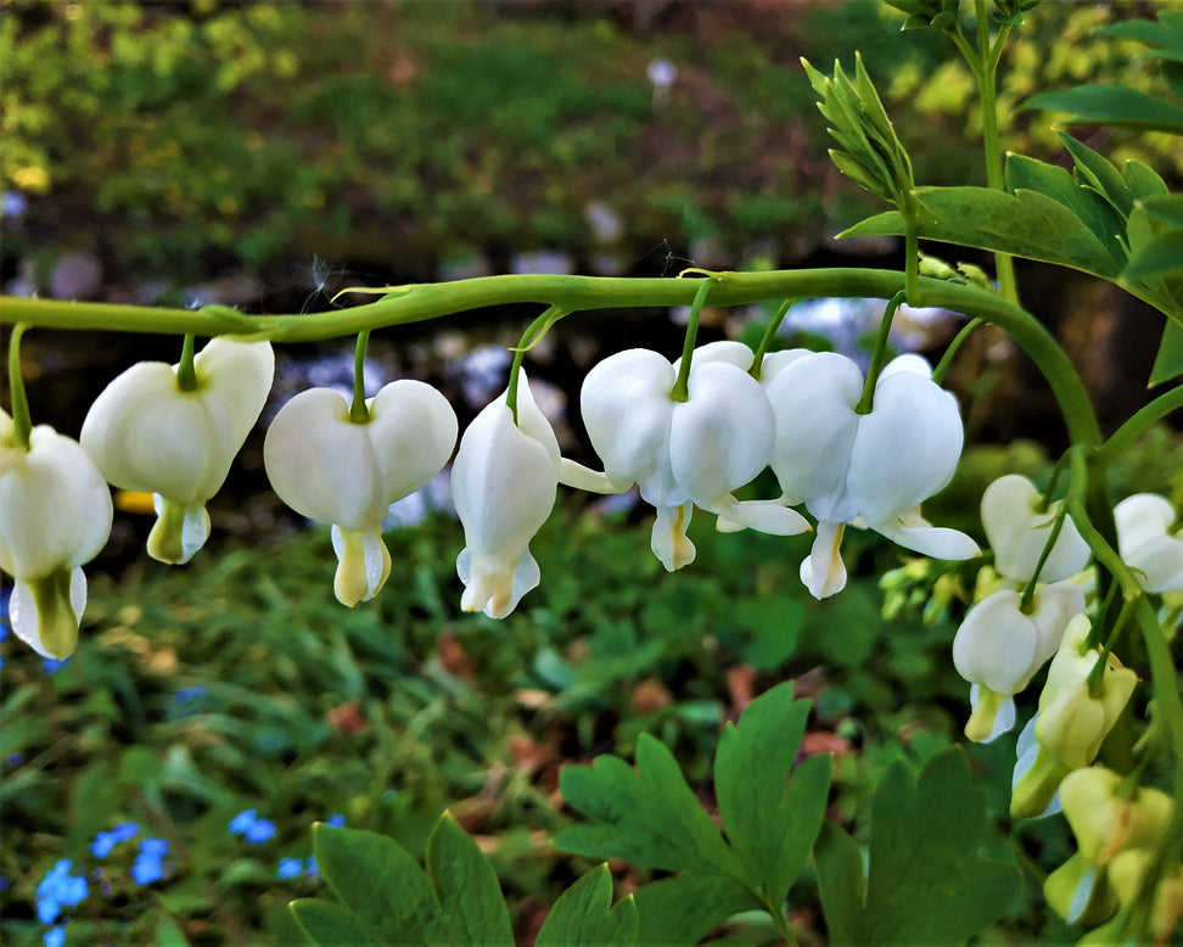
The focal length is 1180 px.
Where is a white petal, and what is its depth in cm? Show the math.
Position in the image: (816, 430)
Edge pixels: (813, 353), (819, 519)
Apparent size = sqrt((819 - 813)^2 + (519 - 353)^2) = 166 px
Physical size ≈ 1.8 cm
Depth = focal length * physical size / apparent size = 1180 * 1.8 / 166 = 12.8 cm
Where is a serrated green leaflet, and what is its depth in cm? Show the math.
Position in the image: (1002, 227)
Edge pixels: (844, 231), (1119, 261)
Apparent size = sqrt((1119 - 844)^2 + (261 - 231)^2) = 277 px
Physical size ≈ 3.0 cm
Depth = focal length * physical size / apparent size = 1180 * 3.0 / 277 = 12.8 cm
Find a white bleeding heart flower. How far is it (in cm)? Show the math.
Position in the image: (863, 454)
Edge pixels: (812, 352), (919, 552)
Apparent size = sqrt((919 - 812)^2 + (552 - 352)^2) = 227 px
Physical size ≈ 2.5 cm
Depth = focal length * physical size / apparent size = 1180 * 2.5 / 227 = 13.0 cm
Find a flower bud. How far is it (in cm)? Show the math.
Position in the image: (503, 499)
Edge pixels: (491, 616), (522, 370)
Apparent size = sqrt((522 - 491)^2 + (616 - 370)^2) = 248 px
Physical size ≈ 2.7 cm
Depth = focal length * physical size / apparent size = 1180 * 2.7 / 248 = 12.8 cm
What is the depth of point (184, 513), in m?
0.131
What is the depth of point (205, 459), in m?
0.127
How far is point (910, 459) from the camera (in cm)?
12.8
